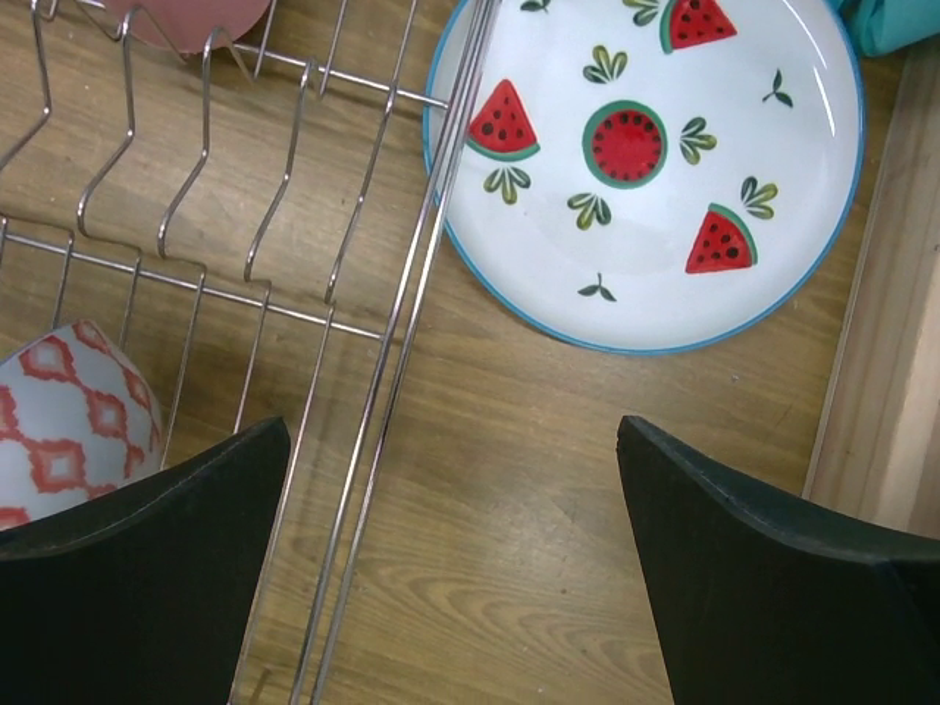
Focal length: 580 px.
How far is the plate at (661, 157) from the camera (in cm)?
27.5
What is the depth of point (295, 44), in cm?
27.7
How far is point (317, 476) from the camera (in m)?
0.294
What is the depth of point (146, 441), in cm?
19.7
